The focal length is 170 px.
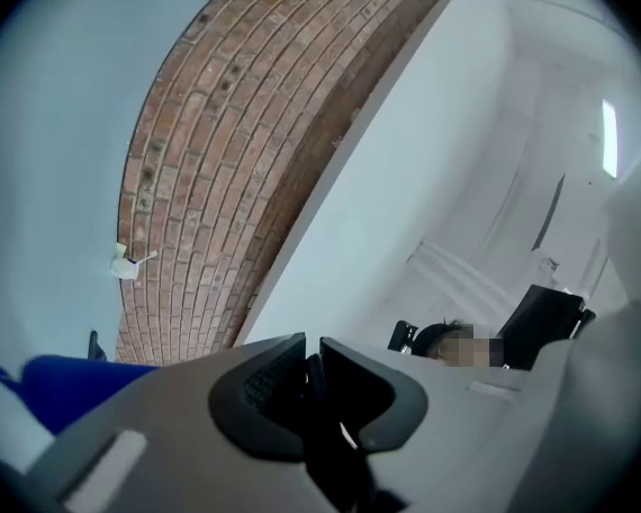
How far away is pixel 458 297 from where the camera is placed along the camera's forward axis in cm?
136.9

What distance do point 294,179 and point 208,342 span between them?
1.20m

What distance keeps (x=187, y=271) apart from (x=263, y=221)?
41.6 cm

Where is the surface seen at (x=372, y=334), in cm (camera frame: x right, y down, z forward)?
(67.1, 99.6, 201.7)

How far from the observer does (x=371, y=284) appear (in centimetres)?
144.1

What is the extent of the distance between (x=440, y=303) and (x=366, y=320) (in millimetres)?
906

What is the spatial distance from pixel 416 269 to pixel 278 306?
1.57m

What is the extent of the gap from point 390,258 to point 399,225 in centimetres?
32.8

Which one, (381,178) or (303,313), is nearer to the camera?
(381,178)

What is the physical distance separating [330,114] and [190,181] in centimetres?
58.6

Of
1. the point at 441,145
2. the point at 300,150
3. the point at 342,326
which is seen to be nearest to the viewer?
the point at 300,150

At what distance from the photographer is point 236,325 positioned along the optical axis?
1.04 metres

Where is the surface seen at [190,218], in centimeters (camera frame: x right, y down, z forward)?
(-47.8, -14.0, 52.3)

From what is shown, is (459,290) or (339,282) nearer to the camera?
(339,282)

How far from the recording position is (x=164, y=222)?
46.8cm

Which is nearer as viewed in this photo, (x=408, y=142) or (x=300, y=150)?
(x=300, y=150)

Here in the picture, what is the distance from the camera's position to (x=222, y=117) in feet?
1.28

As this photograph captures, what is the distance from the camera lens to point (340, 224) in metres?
0.77

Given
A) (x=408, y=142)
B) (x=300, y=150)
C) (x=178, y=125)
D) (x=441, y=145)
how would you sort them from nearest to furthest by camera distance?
1. (x=178, y=125)
2. (x=300, y=150)
3. (x=408, y=142)
4. (x=441, y=145)

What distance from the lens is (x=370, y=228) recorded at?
93.3 centimetres

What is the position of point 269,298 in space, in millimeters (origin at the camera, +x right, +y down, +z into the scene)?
(-255, 213, 815)

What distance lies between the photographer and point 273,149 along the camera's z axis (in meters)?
0.55

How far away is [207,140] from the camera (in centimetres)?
40.9
